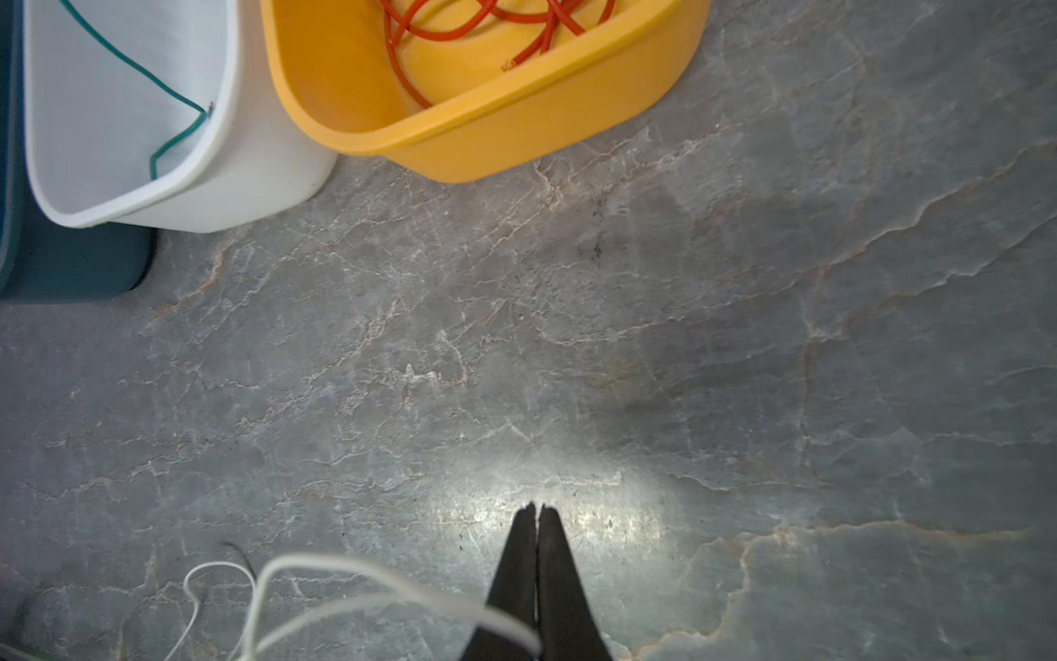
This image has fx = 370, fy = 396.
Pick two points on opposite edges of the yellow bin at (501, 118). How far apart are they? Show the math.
Real size ≈ 14.0 cm
Opposite edges: (278, 91), (666, 91)
Size in the image = 666 - 278 = 388 px
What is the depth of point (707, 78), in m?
0.15
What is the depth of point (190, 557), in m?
0.24
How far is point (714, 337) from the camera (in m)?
0.14
